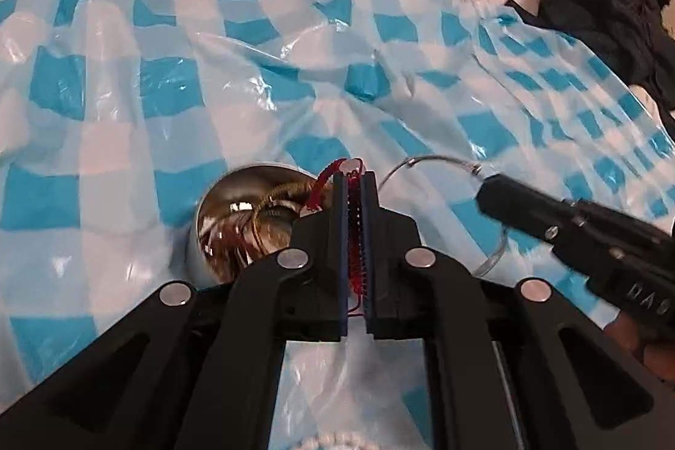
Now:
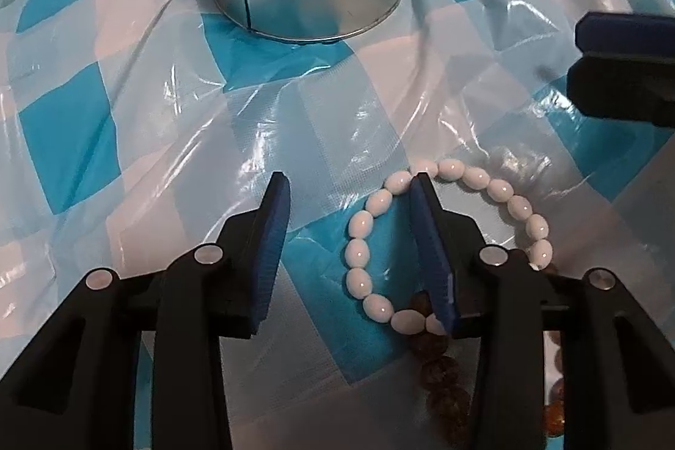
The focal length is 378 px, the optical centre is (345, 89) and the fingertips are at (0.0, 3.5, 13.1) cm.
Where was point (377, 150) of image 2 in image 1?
[299, 423]
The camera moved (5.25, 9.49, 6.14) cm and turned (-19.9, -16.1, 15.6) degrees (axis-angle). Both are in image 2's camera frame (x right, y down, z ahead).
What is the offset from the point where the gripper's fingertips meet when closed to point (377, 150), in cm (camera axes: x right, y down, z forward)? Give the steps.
Match in image 1: (299, 423)
Lens distortion: too large to triangulate
Depth by eye ~ 12.6 cm
Right of the camera = (x - centre x) * depth / focal length = (377 - 345) * 12.6 / 378 = 1.1 cm
Down from the camera = (y - centre y) * depth / focal length = (150 - 89) * 12.6 / 378 = 2.0 cm
Offset = (right, down, depth) - fingertips = (1.1, 2.0, 12.6) - (0.0, 3.5, 13.1) = (1.1, -1.5, -0.5) cm
Is that point where the fingertips would close? maybe
